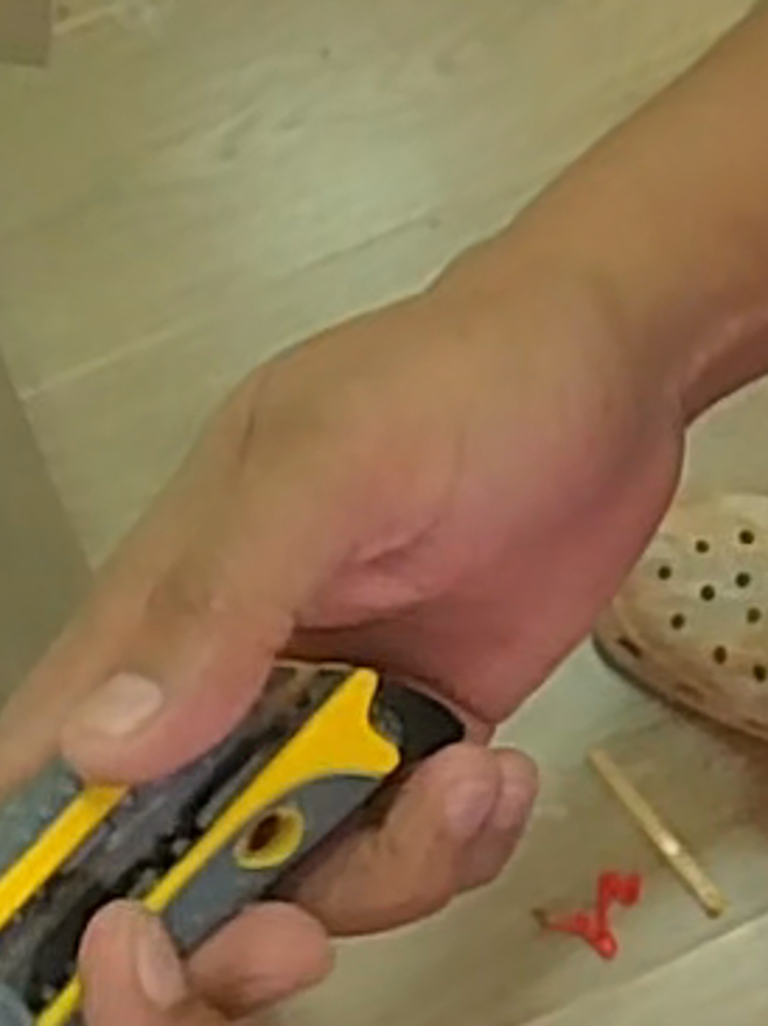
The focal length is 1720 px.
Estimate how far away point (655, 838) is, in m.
0.823
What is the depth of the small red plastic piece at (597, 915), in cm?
82.1
